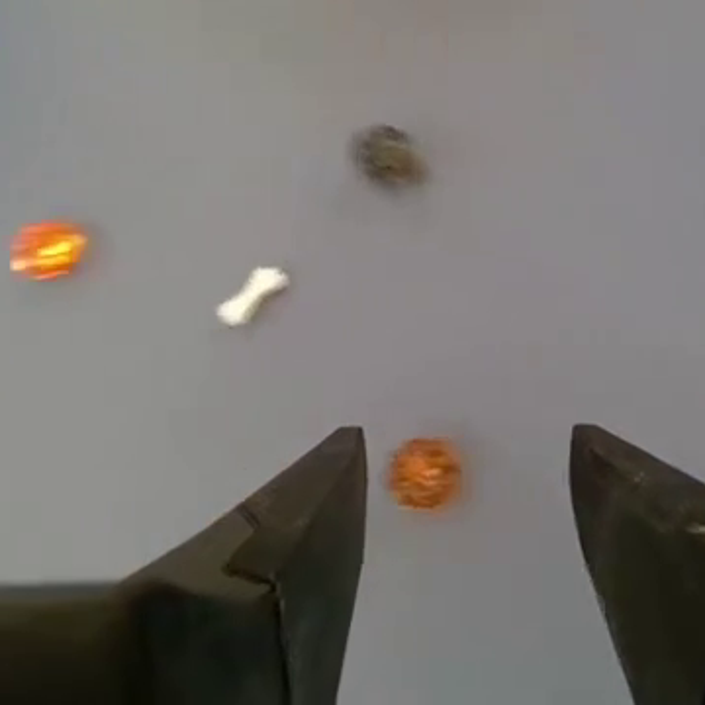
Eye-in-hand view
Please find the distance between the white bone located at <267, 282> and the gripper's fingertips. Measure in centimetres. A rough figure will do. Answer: ~15 cm
